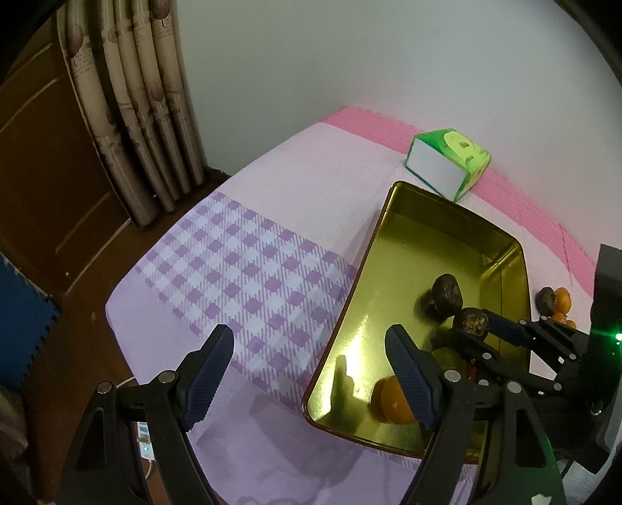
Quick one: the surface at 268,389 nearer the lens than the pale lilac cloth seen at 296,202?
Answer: yes
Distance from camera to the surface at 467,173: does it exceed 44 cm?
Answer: no
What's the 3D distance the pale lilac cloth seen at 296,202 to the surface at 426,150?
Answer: 19.8 cm
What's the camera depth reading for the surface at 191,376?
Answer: 7.0 cm
